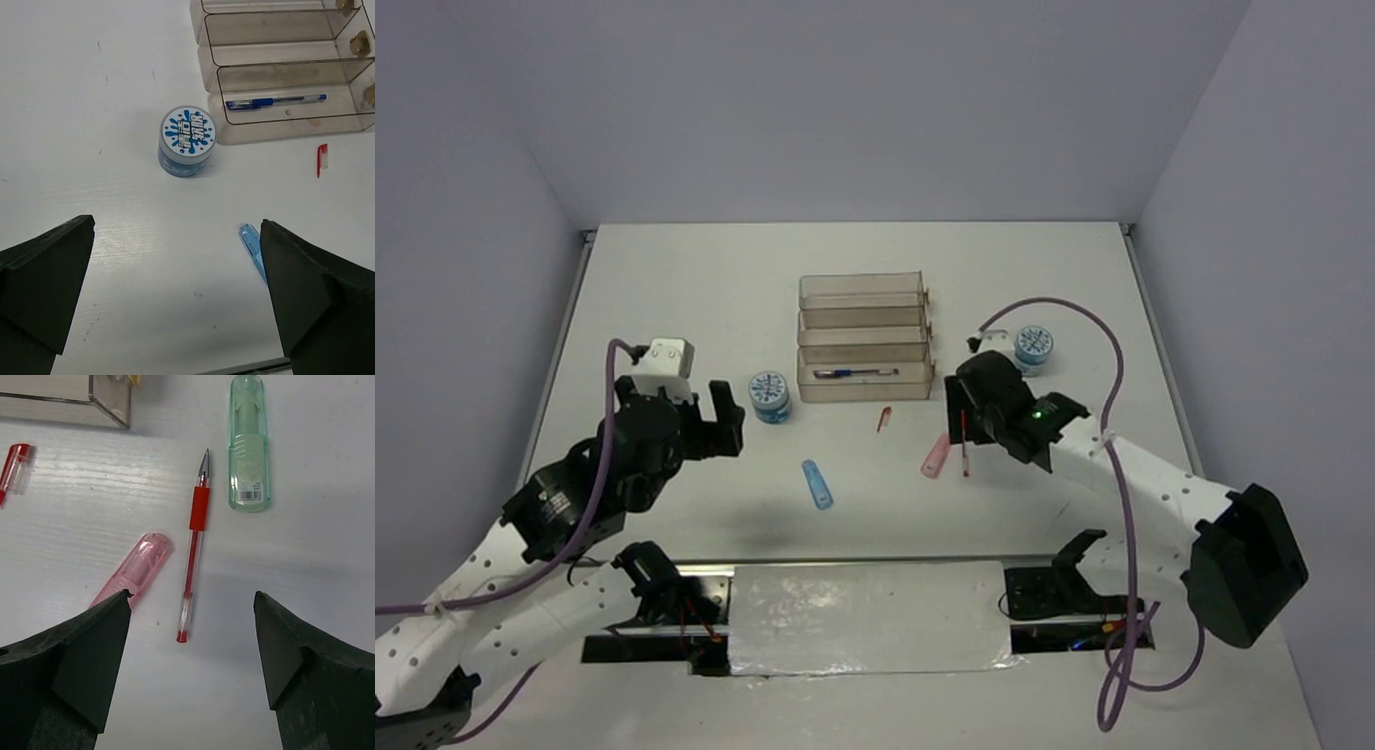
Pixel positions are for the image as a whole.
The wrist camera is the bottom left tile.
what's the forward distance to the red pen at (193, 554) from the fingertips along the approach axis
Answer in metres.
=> 0.060m
